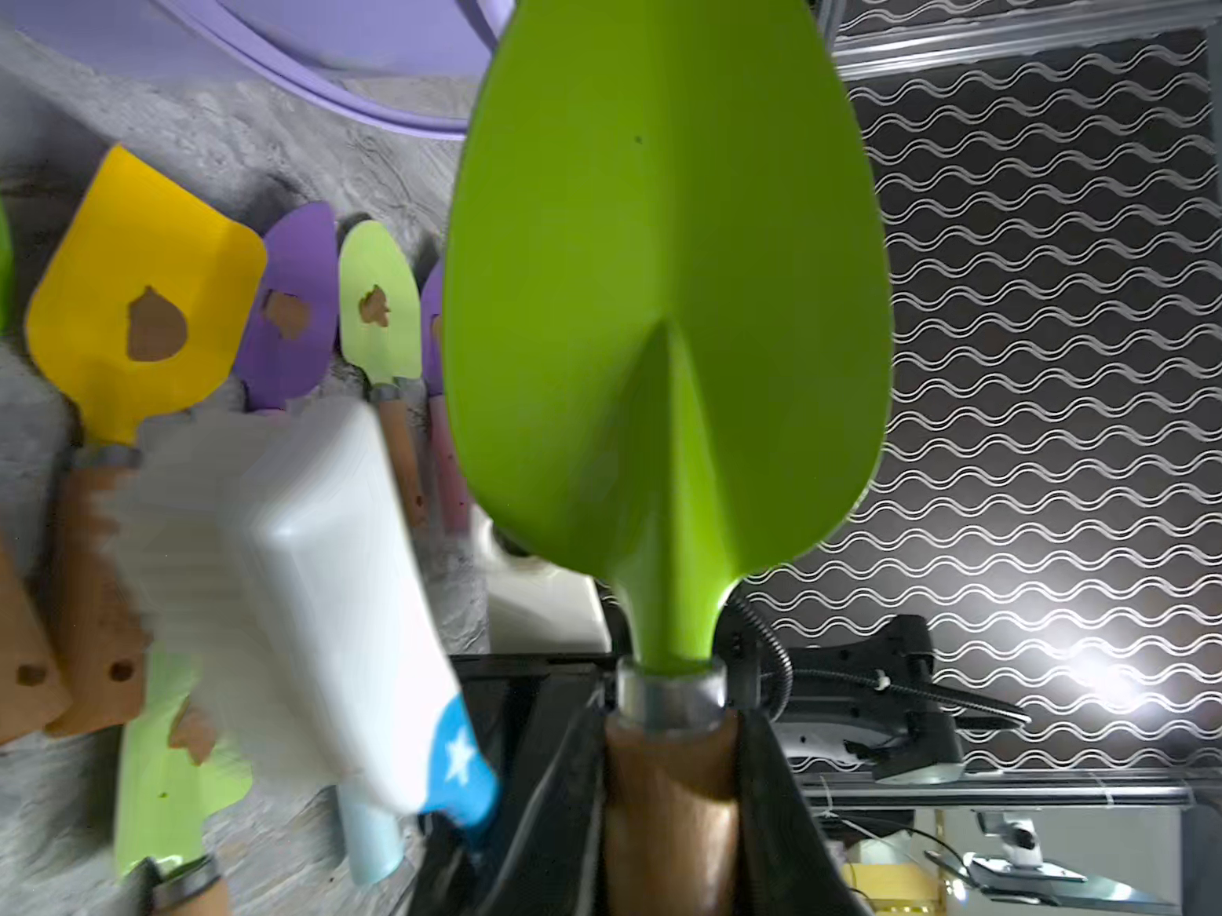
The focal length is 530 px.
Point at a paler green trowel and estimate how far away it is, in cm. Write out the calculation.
Position in the image: (669, 328)
Endpoints: (462, 468), (873, 468)
Apparent size = 873 - 462 = 411 px
Actual size ~ 6.8 cm
Depth = focal length * actual size / apparent size = 530 * 6.8 / 411 = 8.8 cm
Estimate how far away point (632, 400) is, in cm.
8.5
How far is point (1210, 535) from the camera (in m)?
0.721
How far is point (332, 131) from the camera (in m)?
0.325
